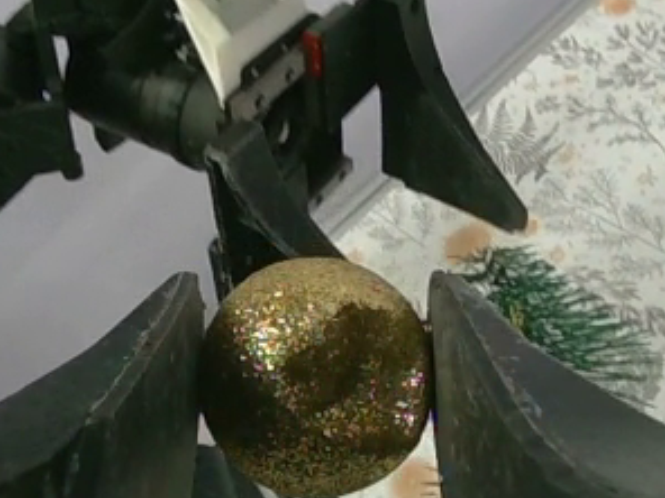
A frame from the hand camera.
The object referred to as the gold glitter bauble is roughly 3.5 cm long.
In this image, the depth of the gold glitter bauble is roughly 12.5 cm.
Measured across, the gold glitter bauble comes to 2.5 cm.
